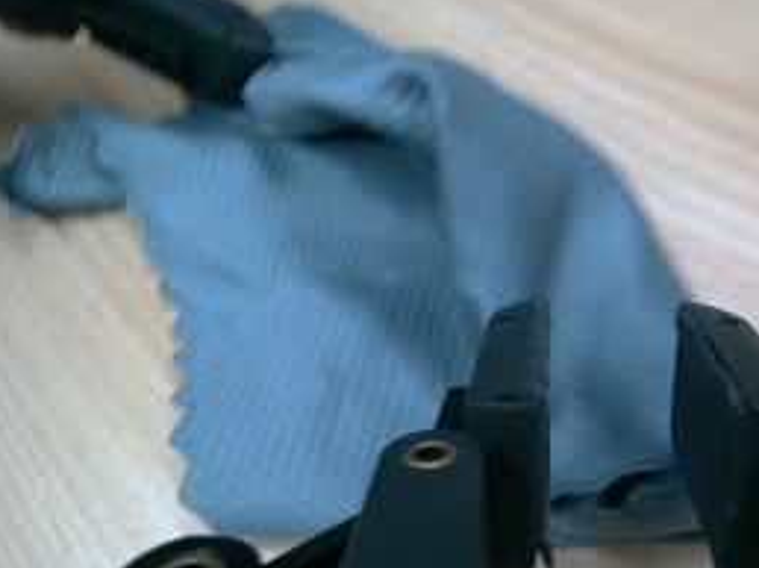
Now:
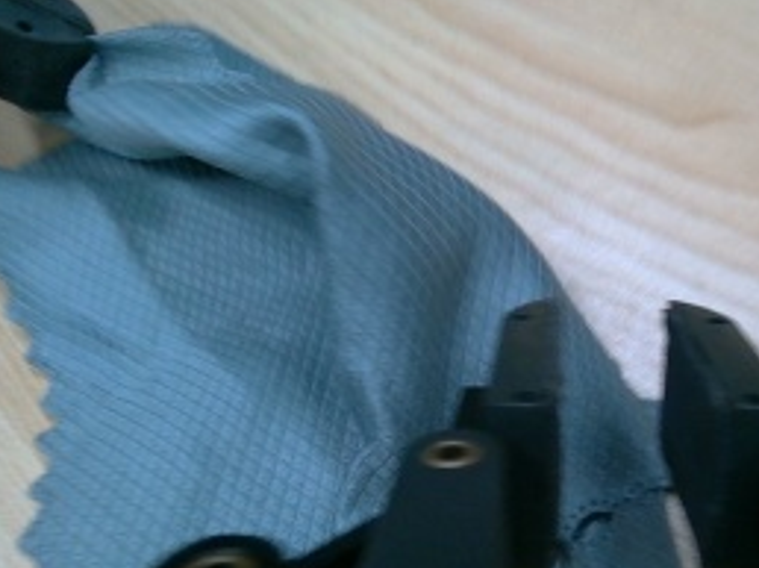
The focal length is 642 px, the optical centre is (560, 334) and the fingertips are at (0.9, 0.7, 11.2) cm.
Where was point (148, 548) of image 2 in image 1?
[282, 452]
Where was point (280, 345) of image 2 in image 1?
[392, 286]
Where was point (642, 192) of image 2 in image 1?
[727, 169]
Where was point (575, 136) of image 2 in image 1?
[664, 117]
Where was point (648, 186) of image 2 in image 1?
[733, 163]
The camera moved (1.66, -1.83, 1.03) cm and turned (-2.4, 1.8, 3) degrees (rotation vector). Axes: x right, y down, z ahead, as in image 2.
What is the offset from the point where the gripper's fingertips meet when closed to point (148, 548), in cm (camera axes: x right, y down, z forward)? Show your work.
In image 1: (282, 452)
Lens distortion: small
Without the rotation = (282, 452) rotated by (2.4, -1.8, -3) degrees = (266, 441)
Shift in x = 266 - 148 = 118 px
Pixels from centre = 266 - 560 = -294 px
Depth = (focal length × move right - pixels from centre × move ahead) / shift = (642 × 1.66 - (-294) × 1.03) / 118 = (1065.72 - (-302.82)) / 118 = 1368.54 / 118 = 11.6 cm
Right of the camera = (x - centre x) × depth / focal length = (148 - 560) × 11.6 / 642 = -7.4 cm
Down from the camera = (y - centre y) × depth / focal length = (548 - 334) × 11.6 / 642 = 3.9 cm
From the fingertips = (right, down, depth) - fingertips = (-7.4, 3.9, 11.6) - (0.9, 0.7, 11.2) = (-8.3, 3.2, 0.4) cm
If I closed now, would that point be between the fingertips? no
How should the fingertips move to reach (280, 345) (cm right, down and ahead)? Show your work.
In image 1: (392, 286)
Lens distortion: small
Without the rotation = (392, 286) rotated by (2.4, -1.8, -3) degrees = (367, 268)
Shift in x = 367 - 280 = 87 px
Pixels from centre = 367 - 560 = -193 px
Depth = (focal length × move right - pixels from centre × move ahead) / shift = (642 × 1.66 - (-193) × 1.03) / 87 = (1065.72 - (-198.79)) / 87 = 1264.51 / 87 = 14.5 cm
Right of the camera = (x - centre x) × depth / focal length = (280 - 560) × 14.5 / 642 = -6.3 cm
Down from the camera = (y - centre y) × depth / focal length = (345 - 334) × 14.5 / 642 = 0.2 cm
From the fingertips = (right, down, depth) - fingertips = (-6.3, 0.2, 14.5) - (0.9, 0.7, 11.2) = (-7.2, -0.5, 3.3) cm
If I closed now, would that point be between the fingertips? no
